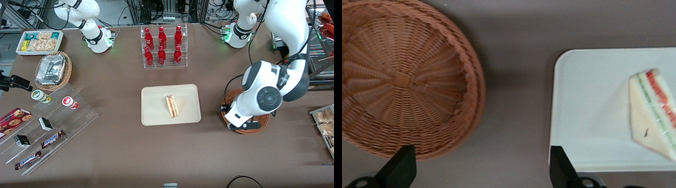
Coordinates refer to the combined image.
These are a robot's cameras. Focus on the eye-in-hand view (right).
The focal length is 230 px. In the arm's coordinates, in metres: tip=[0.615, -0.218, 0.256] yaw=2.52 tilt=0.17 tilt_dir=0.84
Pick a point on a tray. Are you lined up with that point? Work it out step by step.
Tray: at (589, 107)
Spot straight below the gripper: (496, 57)
Error right in the image ≈ 0.175 m
Error up in the image ≈ -0.101 m
Image right, in the arm's axes = (cos(yaw), sin(yaw)) = (cos(2.52), sin(2.52)) = (-0.813, 0.582)
Image up, in the arm's axes = (-sin(yaw), cos(yaw)) = (-0.582, -0.813)
Move = error right * image right + error up * image up = 0.175 * (-0.813, 0.582) + (-0.101) * (-0.582, -0.813) = (-0.083, 0.184) m
New position = tip + move = (0.615, -0.218) + (-0.083, 0.184) = (0.532, -0.034) m
Length of the move = sqrt((-0.083)^2 + 0.184^2) = 0.202 m
Lined up (within 0.02 m)? 0.202 >= 0.02, so no
